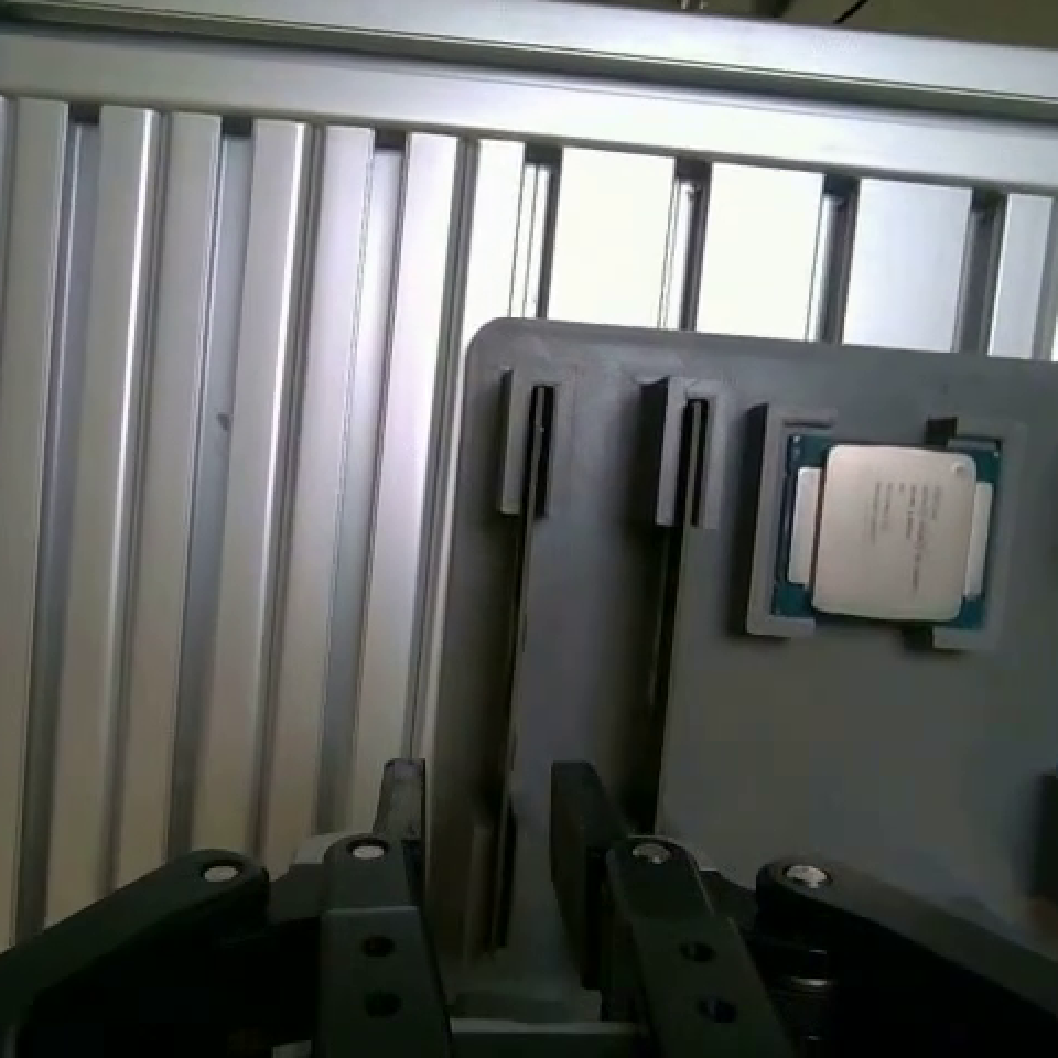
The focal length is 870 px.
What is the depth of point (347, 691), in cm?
23.5
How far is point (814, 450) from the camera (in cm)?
21.2
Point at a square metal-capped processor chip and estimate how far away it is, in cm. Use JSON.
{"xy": [898, 505], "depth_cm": 21.0}
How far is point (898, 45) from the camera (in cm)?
22.4
